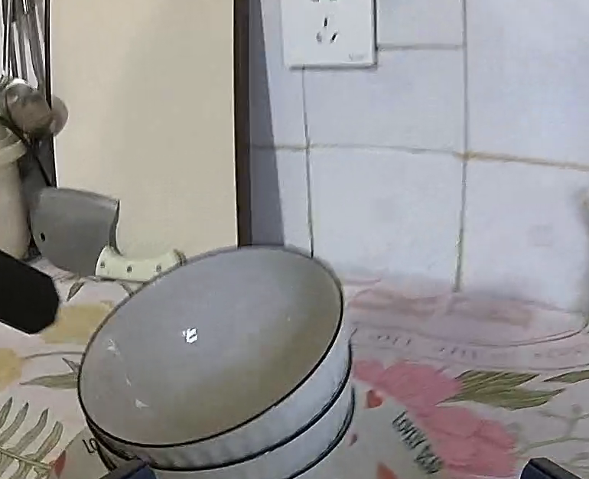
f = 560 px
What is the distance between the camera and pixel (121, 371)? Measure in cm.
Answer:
24.4cm
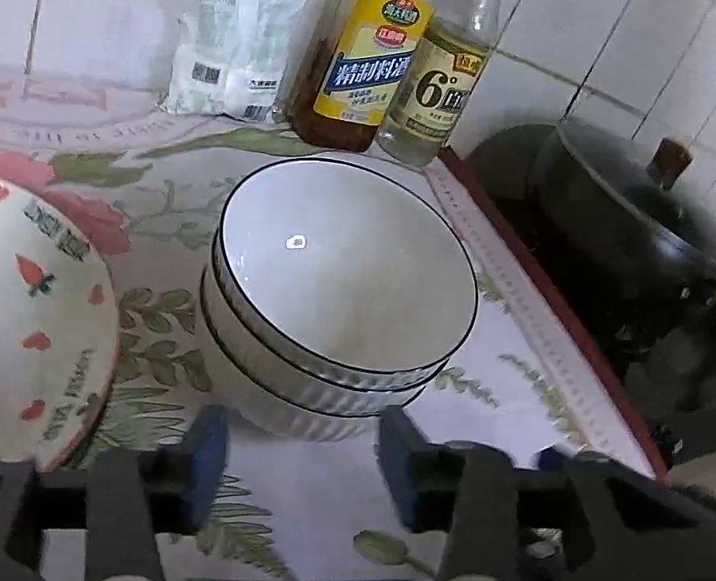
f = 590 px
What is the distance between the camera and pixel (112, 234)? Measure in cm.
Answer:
34.7cm
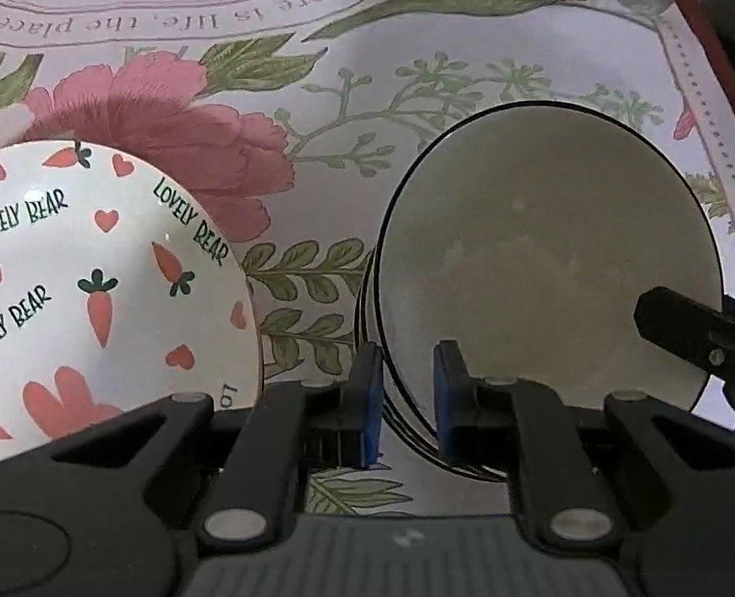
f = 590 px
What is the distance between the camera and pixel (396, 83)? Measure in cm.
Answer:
34.1cm
